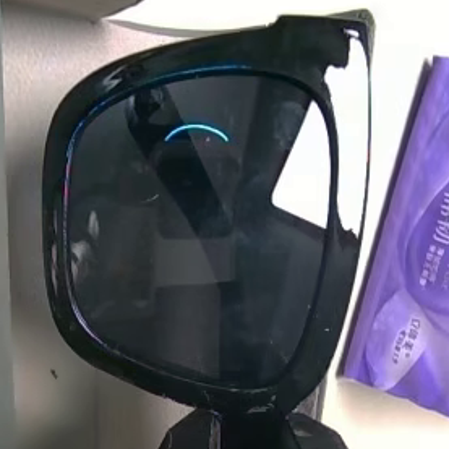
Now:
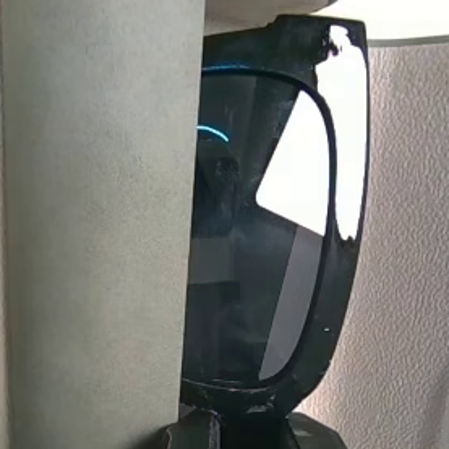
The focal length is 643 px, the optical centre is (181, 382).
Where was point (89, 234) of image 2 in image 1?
out of view
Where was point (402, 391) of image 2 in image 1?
hidden
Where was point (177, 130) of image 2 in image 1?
out of view
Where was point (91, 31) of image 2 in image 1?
out of view
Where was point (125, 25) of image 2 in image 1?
out of view
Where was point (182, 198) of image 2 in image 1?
out of view
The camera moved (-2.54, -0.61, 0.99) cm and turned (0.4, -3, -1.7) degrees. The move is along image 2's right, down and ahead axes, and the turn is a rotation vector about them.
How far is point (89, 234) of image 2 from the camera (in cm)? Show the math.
Match in image 1: out of view, so can't triangulate
Estimated depth ≈ 10.3 cm
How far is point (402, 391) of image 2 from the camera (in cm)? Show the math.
Match in image 1: hidden, so can't triangulate
Estimated depth ≈ 14.9 cm
